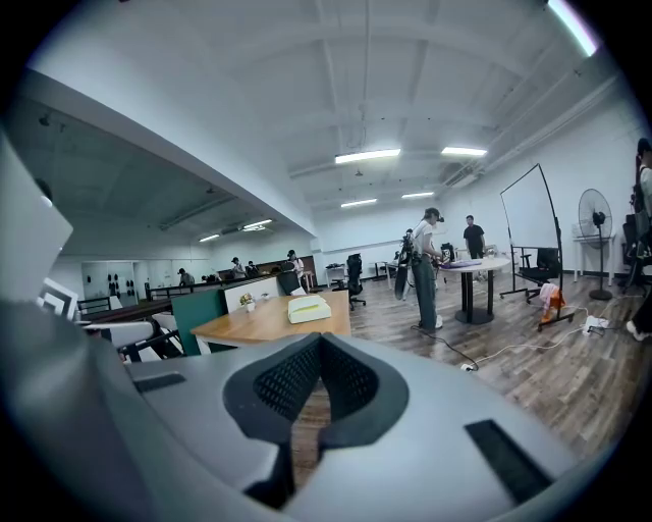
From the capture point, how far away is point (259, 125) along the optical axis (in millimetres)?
2015

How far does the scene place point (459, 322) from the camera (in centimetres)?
154.6

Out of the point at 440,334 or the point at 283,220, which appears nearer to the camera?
the point at 440,334

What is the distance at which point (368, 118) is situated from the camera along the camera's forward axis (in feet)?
7.39

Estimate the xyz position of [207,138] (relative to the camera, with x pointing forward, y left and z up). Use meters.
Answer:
(1.044, 1.142, 1.163)

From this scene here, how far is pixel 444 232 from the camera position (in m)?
5.29

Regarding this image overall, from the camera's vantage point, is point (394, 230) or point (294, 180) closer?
point (294, 180)

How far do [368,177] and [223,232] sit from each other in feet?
18.55

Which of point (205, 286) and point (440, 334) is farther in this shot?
point (205, 286)

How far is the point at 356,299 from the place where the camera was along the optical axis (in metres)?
3.41

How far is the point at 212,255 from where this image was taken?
227.64 inches

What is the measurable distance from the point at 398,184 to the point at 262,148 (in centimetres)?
451.0

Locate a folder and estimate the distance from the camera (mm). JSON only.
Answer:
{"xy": [308, 310], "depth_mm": 849}

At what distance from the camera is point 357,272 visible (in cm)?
305.8

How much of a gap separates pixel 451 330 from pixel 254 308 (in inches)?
87.36

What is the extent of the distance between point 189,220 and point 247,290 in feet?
18.39

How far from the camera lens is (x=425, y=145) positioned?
293.1cm

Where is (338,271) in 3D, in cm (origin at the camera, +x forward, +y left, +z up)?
(574.2, -52.5, -53.1)
